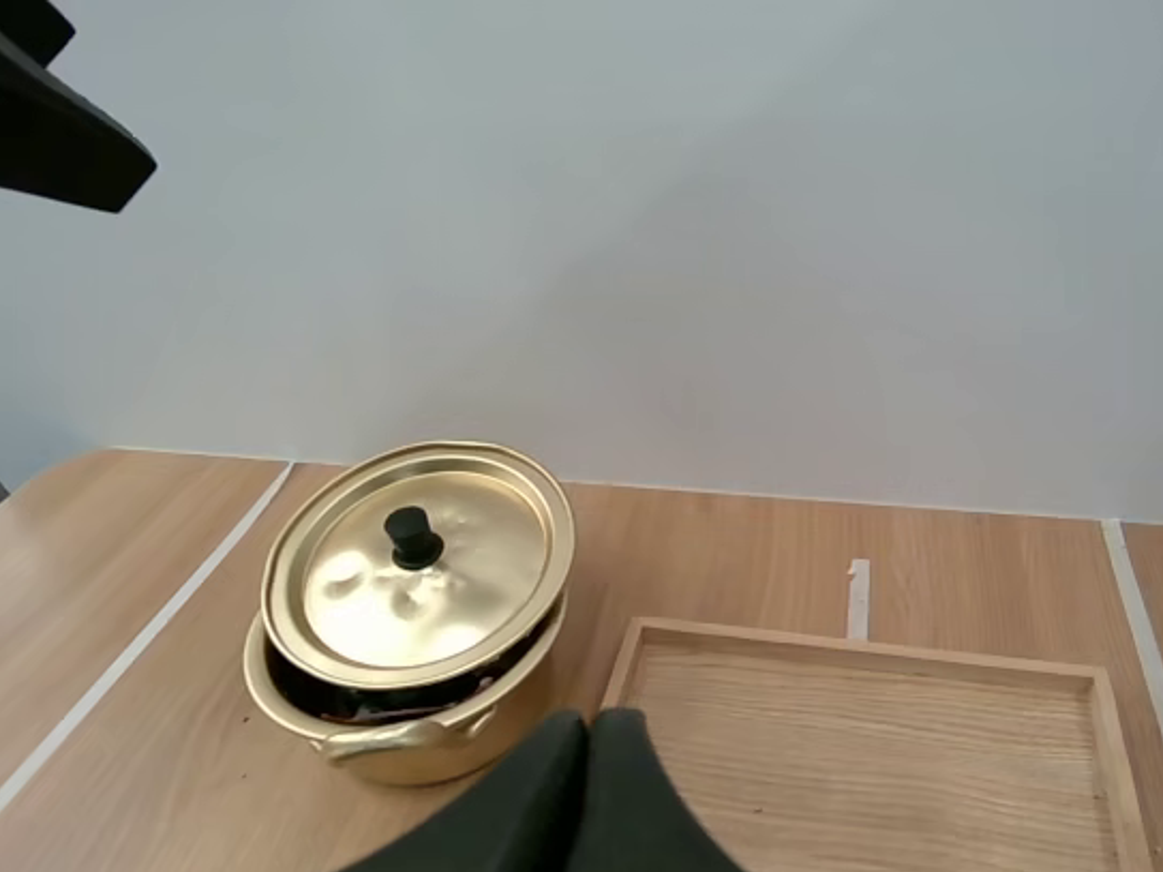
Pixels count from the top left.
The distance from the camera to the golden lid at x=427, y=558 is 17.5 inches.
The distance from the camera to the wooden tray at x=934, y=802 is 15.9 inches.
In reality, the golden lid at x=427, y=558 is 6.6 inches wide.
